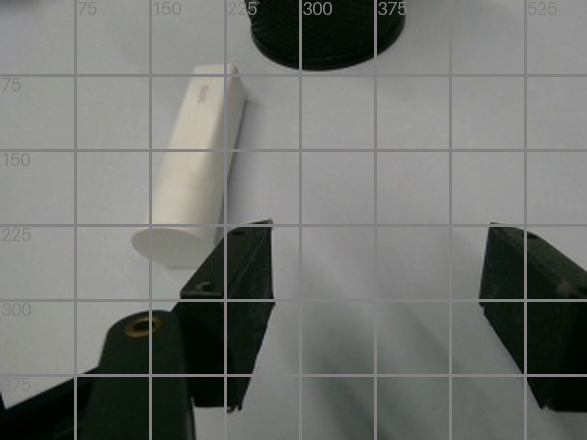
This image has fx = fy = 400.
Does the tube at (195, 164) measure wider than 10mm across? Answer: Yes.
